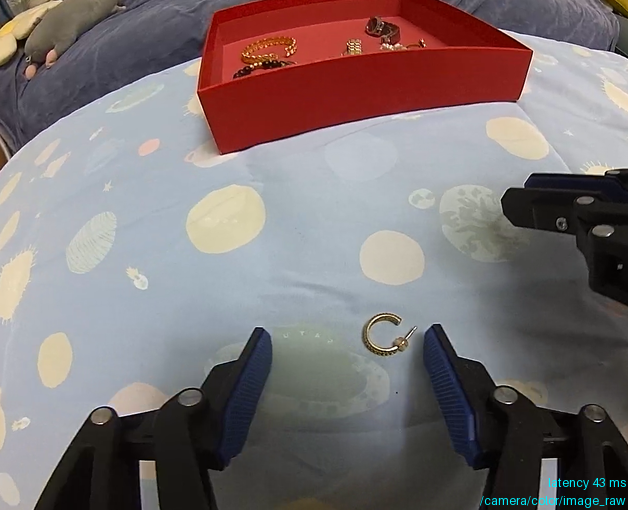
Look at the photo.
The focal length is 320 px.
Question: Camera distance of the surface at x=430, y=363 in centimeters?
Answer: 10.7 centimeters

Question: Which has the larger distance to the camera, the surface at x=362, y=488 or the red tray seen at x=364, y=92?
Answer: the red tray seen at x=364, y=92

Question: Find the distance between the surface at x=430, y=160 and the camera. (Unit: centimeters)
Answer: 17.5 centimeters

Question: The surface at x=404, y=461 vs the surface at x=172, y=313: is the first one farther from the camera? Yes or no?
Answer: no

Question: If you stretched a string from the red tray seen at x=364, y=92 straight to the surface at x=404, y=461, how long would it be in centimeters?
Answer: 19.7 centimeters

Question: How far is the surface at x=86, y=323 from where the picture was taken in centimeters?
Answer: 14.4 centimeters

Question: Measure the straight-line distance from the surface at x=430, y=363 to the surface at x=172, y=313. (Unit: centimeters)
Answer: 11.5 centimeters

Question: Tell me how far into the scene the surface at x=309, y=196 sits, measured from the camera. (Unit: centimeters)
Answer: 16.9 centimeters

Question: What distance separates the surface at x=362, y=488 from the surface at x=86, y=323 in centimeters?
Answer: 15.9 centimeters

